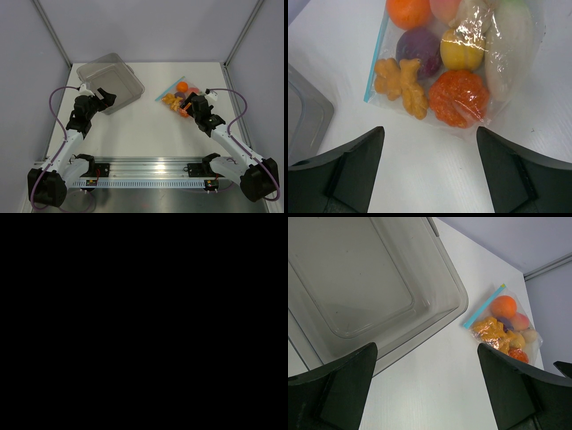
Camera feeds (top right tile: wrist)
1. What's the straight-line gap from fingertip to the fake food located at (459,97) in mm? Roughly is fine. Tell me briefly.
Measured from the fingertips, the fake food located at (459,97) is 79 millimeters away.
